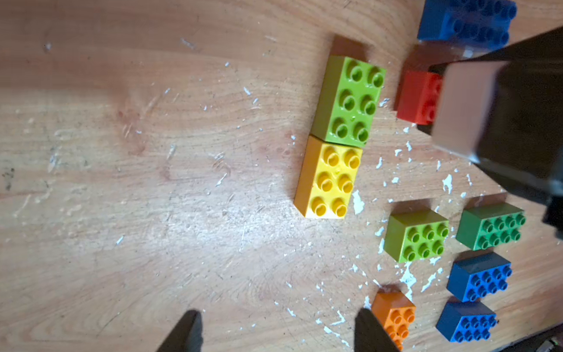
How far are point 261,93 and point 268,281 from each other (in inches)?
5.19

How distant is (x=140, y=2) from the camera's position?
0.446 feet

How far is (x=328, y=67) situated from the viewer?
183mm

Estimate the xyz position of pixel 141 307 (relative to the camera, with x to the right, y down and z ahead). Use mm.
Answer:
(-91, 80, 191)

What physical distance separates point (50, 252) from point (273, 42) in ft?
0.547

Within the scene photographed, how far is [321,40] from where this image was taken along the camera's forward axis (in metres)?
0.178

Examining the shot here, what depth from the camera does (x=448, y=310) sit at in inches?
12.80

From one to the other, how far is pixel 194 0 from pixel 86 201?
116 millimetres

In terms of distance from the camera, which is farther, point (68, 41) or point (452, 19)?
point (452, 19)

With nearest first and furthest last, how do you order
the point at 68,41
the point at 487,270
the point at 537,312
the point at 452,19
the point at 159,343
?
the point at 68,41 < the point at 452,19 < the point at 159,343 < the point at 487,270 < the point at 537,312

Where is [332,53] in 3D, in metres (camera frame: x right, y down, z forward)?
(0.032, -0.074, 0.183)

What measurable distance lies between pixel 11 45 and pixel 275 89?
0.127 metres

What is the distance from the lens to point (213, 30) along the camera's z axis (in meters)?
0.152

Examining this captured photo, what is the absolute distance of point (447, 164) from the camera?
25.9 centimetres

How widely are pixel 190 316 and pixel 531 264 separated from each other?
0.459 m

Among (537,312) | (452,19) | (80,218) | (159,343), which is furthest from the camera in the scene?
(537,312)

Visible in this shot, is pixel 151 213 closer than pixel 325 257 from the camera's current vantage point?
Yes

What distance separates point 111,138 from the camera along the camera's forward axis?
15.1cm

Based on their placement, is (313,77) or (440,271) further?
(440,271)

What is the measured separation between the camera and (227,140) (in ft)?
0.578

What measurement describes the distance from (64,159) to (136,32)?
0.071 meters

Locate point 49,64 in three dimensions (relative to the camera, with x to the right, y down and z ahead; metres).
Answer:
(-0.108, -0.049, 0.131)

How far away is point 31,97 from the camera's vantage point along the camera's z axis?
0.434ft
